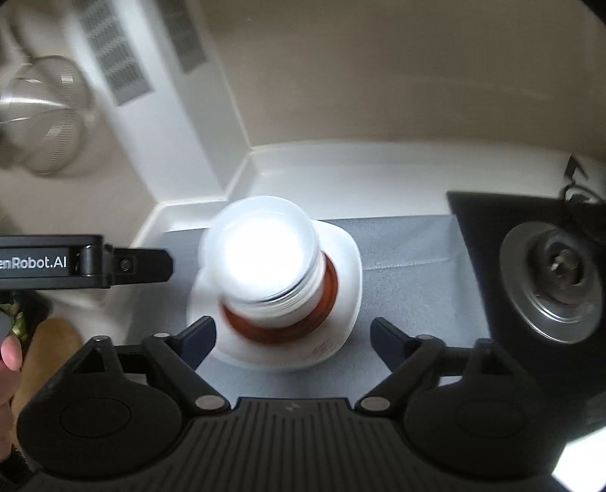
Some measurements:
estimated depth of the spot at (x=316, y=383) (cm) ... 29
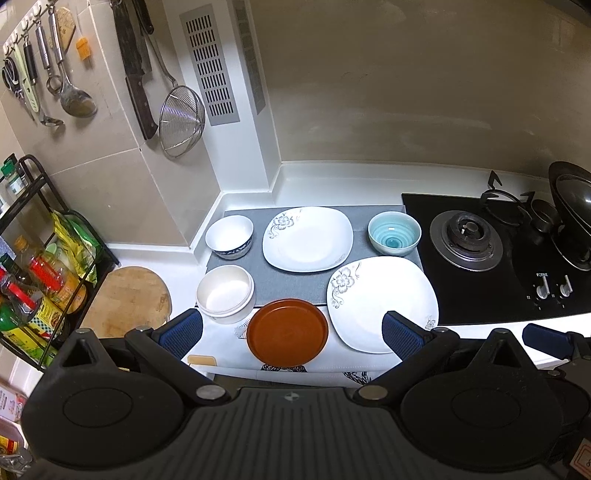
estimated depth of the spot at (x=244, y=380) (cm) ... 46
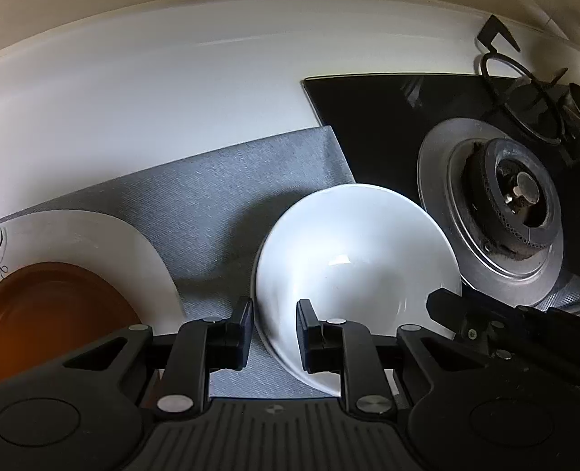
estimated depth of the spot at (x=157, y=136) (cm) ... 26
